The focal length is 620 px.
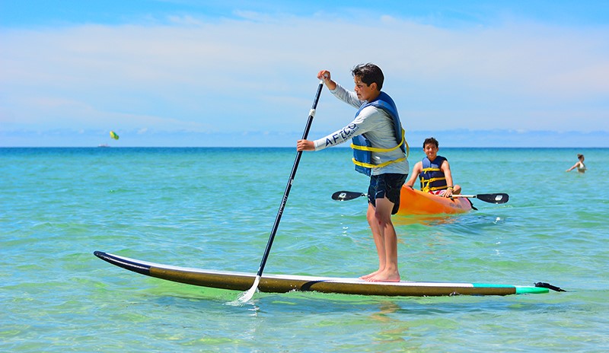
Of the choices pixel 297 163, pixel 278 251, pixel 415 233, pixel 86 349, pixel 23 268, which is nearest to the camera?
pixel 86 349

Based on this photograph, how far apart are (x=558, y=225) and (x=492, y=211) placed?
3134mm

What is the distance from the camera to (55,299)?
5.90 metres

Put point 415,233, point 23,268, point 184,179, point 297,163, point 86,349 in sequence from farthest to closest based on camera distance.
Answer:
1. point 184,179
2. point 415,233
3. point 23,268
4. point 297,163
5. point 86,349

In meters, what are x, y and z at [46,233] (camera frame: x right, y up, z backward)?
(-4.04, -0.90, -9.77)

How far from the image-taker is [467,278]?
7.11 metres

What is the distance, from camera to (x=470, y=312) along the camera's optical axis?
17.9ft

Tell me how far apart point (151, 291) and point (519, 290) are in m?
3.60

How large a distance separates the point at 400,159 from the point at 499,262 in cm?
294

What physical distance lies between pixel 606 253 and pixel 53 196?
13623mm

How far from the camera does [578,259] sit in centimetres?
795

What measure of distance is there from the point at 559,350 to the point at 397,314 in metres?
1.40

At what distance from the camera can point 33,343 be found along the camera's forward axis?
4.61 meters

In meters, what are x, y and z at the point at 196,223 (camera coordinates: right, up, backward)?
(-2.01, -0.87, -11.55)

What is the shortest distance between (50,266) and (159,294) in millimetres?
1977

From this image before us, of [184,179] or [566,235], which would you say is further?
[184,179]

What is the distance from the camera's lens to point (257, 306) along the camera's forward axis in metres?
5.70

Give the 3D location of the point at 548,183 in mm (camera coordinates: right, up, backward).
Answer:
(9667, -287, -24688)

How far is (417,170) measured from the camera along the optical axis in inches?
479

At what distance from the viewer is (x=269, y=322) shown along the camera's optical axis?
5176 millimetres

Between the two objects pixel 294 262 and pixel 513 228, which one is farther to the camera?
pixel 513 228

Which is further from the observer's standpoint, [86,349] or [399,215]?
[399,215]

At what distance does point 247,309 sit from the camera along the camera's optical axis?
5.59 m
